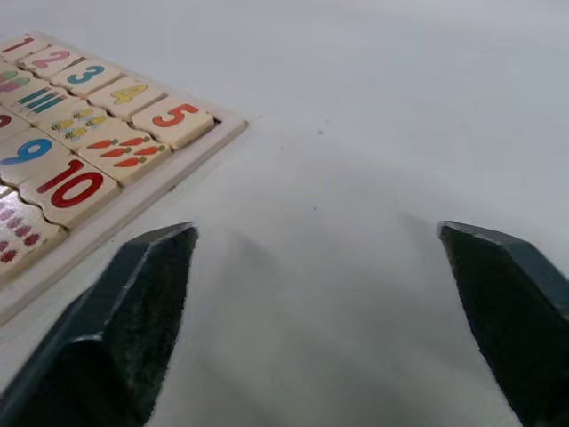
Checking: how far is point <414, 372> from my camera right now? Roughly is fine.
About 91 mm
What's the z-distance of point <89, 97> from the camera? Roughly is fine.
About 189 mm
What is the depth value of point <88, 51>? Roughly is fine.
About 233 mm
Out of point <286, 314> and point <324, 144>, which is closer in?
Point <286, 314>
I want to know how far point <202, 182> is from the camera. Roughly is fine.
About 148 mm
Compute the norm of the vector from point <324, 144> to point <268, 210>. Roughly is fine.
About 46 mm
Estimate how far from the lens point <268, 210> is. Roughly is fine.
About 136 mm
